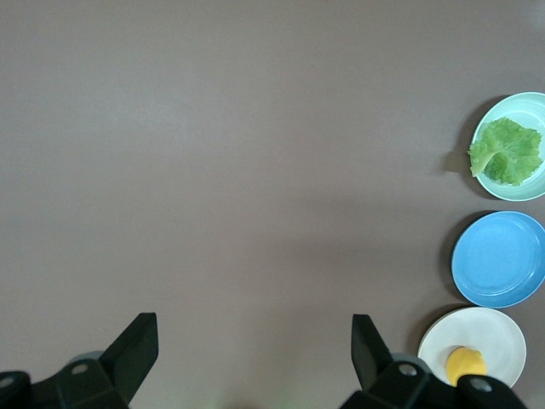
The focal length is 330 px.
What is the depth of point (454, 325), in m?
0.68
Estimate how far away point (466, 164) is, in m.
0.63
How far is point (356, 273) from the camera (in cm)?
65.9
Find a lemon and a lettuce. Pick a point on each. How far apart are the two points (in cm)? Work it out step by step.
Lemon: at (464, 364), depth ≈ 65.6 cm
Lettuce: at (508, 151), depth ≈ 60.7 cm
Difference across the image ≈ 42.2 cm
Depth difference = 65.6 - 60.7 = 4.9 cm
Distance = sqrt(difference across the image^2 + depth difference^2) = sqrt(42.2^2 + 4.9^2) = 42.5 cm
